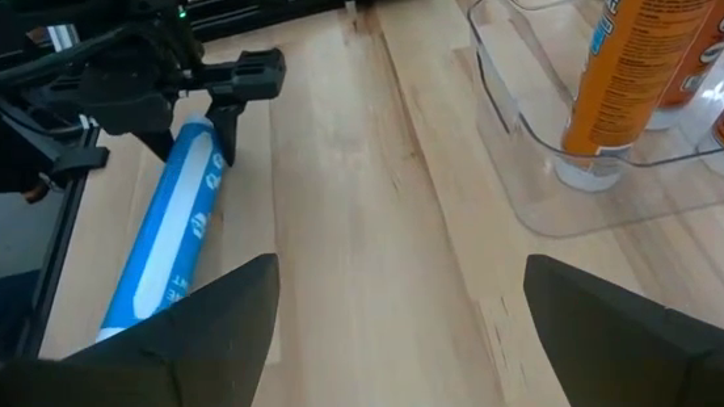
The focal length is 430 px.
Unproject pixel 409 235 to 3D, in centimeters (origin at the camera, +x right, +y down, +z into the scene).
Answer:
(3.8, 2.5, 33.8)

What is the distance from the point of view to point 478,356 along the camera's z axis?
280mm

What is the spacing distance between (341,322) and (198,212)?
138 millimetres

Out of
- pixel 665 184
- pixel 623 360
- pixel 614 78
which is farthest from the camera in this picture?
pixel 665 184

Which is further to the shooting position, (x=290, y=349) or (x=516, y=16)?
(x=516, y=16)

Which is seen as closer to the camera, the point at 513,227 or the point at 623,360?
the point at 623,360

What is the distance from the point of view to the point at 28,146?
33.94 inches

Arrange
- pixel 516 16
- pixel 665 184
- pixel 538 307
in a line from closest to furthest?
pixel 538 307, pixel 665 184, pixel 516 16

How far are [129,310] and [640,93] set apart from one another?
34.5cm

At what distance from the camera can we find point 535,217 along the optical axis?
0.327 metres

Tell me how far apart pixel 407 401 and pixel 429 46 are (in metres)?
0.355

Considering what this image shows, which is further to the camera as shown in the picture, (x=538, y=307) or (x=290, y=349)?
(x=290, y=349)

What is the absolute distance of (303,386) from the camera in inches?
11.35

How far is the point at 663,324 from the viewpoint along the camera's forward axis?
0.068 meters

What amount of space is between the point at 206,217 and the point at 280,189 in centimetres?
7.2

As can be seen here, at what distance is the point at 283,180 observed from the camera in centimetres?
39.1

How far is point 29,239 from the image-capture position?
1.450m

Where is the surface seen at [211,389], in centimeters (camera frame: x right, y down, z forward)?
(-2.5, 3.0, 7.0)

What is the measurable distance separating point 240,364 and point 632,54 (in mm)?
253

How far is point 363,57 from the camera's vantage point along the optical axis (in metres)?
0.471

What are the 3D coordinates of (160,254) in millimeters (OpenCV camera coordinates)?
(-142, 36, 300)

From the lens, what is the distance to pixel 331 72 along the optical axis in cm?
46.4

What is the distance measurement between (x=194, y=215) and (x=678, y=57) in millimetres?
329
